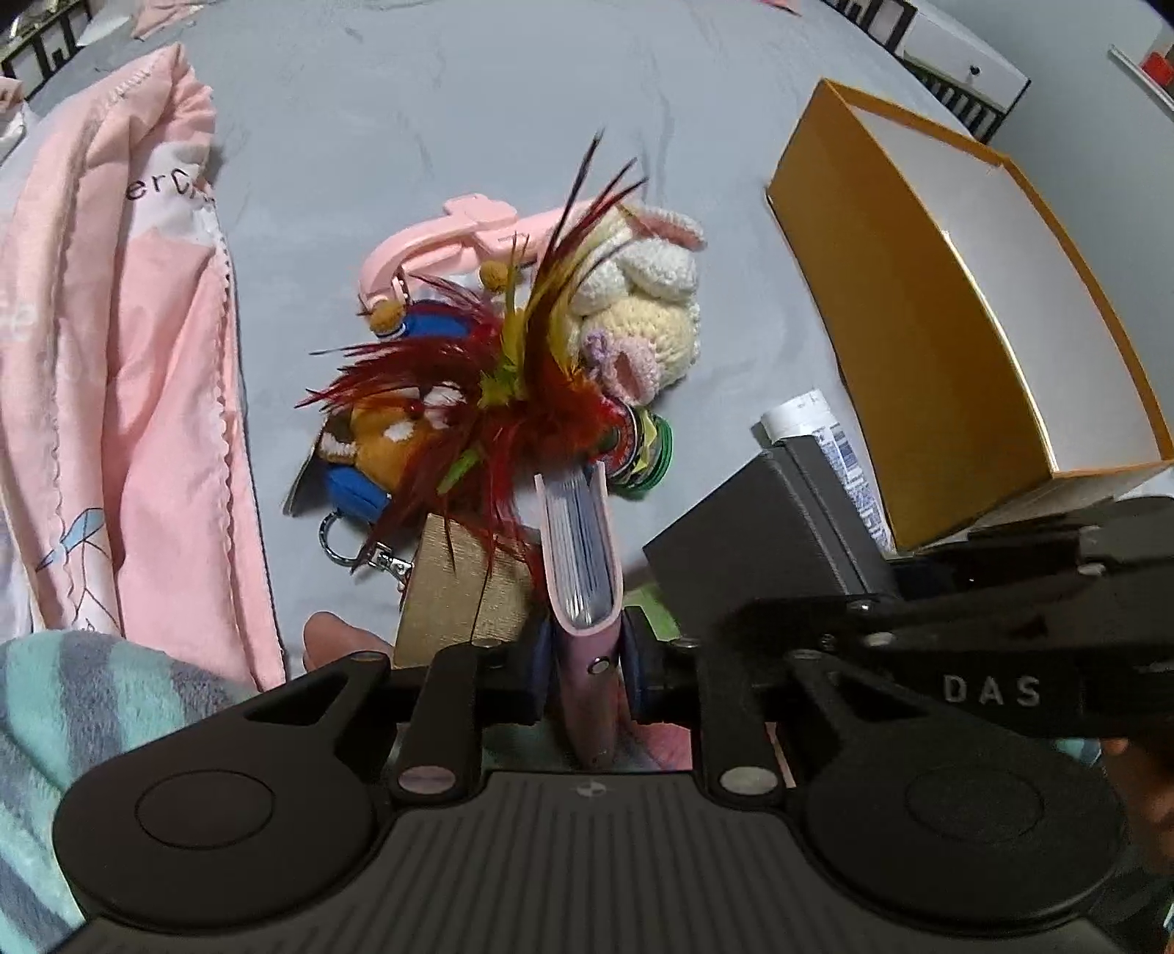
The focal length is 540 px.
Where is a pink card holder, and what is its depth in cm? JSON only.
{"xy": [585, 601], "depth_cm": 13.3}
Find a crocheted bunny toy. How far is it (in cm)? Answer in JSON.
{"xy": [637, 310], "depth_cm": 22.0}
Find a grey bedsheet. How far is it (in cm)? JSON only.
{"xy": [360, 114], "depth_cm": 32.2}
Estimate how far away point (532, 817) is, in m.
0.055
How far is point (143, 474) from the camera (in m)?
0.176
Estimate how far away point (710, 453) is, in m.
0.259
